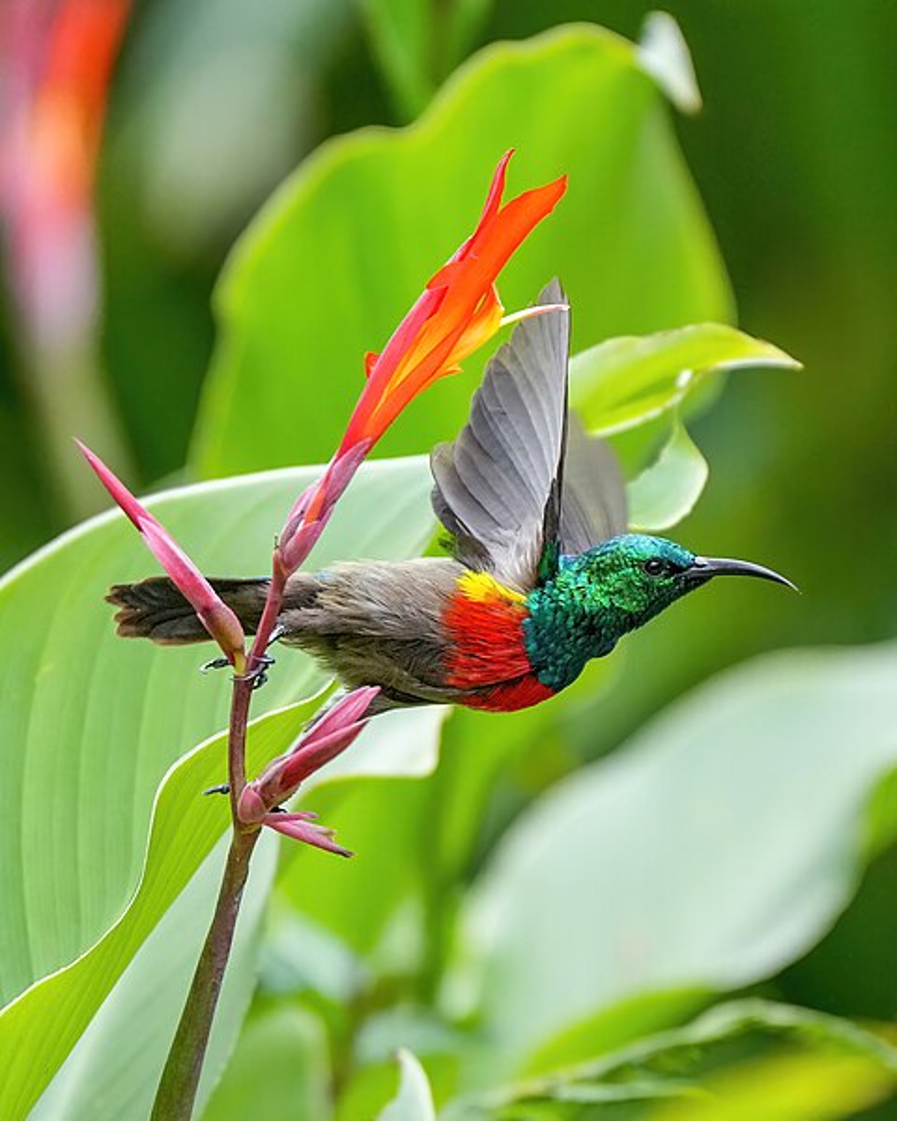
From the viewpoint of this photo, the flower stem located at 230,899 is 45.5 cm away.
